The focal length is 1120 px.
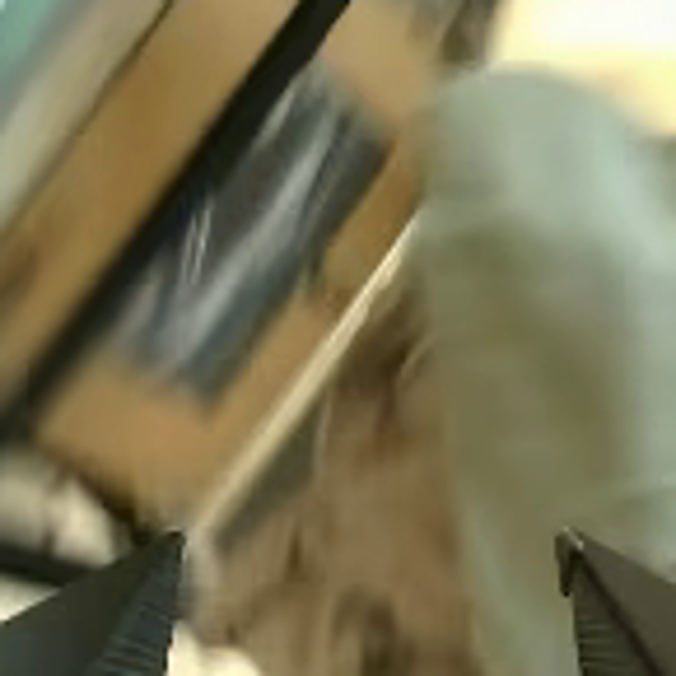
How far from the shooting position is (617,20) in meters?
0.570

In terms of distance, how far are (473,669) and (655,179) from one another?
0.743ft

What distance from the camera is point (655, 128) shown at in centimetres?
53.8

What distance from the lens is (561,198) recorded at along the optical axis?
0.475 metres

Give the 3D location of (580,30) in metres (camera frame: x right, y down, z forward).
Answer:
(0.125, -0.158, 0.579)

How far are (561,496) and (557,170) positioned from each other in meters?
0.143

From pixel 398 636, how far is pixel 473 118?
23.4 centimetres

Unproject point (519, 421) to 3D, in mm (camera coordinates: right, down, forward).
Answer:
(74, 34, 452)

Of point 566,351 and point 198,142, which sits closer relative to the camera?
point 566,351

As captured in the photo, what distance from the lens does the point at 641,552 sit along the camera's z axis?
0.420 meters

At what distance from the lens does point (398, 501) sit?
0.504 meters

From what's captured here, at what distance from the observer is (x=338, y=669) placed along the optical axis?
497 millimetres

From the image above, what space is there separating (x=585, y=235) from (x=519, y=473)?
0.103 m

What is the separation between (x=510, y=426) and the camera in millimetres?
454

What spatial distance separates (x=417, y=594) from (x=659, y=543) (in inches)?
4.57

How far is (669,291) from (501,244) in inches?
2.83

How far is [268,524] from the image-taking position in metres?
0.539

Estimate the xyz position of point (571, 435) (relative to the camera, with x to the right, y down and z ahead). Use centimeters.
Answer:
(9.3, 3.9, 44.3)

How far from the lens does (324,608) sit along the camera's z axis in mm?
511
